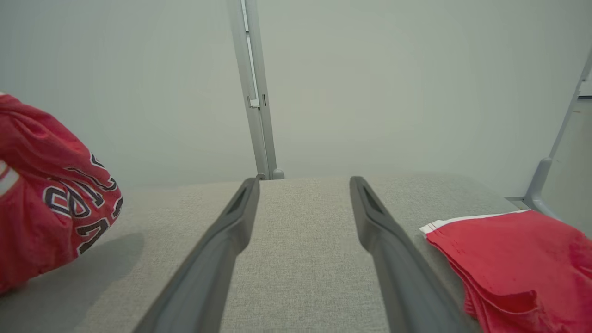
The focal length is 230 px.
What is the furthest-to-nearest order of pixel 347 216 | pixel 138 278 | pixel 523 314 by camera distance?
pixel 347 216 > pixel 138 278 > pixel 523 314

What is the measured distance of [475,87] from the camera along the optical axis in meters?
0.66

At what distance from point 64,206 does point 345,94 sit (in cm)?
65.6

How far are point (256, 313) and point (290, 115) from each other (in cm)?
58.4

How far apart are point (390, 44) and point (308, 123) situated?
31.7 centimetres

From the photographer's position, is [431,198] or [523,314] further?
[431,198]

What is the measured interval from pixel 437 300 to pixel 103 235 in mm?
456

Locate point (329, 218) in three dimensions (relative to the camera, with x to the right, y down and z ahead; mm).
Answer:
(52, 80, 350)

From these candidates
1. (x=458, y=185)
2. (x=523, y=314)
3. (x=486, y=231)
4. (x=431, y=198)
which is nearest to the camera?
(x=523, y=314)

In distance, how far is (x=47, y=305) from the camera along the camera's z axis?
24.8cm

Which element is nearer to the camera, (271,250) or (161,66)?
(271,250)

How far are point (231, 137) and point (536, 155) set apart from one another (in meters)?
1.02

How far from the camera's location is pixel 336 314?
0.22 m

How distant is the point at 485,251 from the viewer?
228 millimetres

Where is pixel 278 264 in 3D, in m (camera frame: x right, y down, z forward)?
(-0.021, 0.120, 0.279)

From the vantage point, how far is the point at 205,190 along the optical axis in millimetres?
470

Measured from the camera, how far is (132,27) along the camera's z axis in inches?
24.10

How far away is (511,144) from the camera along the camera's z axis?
0.73m

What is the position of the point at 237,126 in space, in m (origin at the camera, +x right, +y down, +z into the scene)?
(-0.184, -0.127, 0.730)

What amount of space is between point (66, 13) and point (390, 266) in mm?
972

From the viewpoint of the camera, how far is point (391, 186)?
43.1 cm

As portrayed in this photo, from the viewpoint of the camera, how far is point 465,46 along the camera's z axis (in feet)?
2.02

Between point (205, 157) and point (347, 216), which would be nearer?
point (347, 216)
